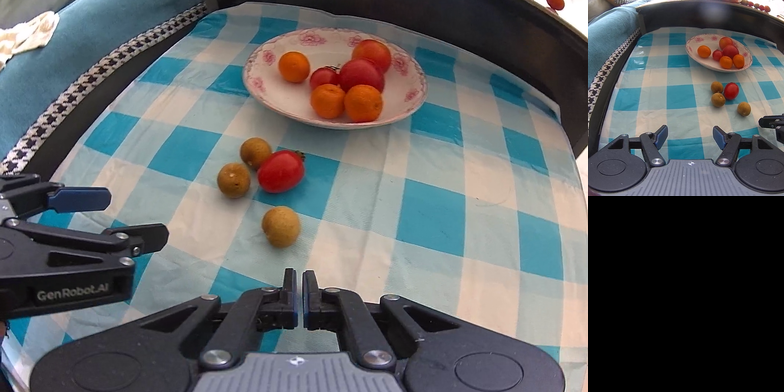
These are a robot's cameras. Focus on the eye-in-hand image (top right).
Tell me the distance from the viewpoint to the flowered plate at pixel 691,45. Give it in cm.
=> ~29.5 cm
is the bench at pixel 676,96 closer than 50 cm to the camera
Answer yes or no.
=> yes
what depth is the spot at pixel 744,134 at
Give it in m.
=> ~0.177 m
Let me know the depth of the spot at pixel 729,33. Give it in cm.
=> ~33.9 cm
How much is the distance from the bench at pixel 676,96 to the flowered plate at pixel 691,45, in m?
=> ~0.166 m
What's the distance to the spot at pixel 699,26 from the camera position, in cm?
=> ~33.2 cm
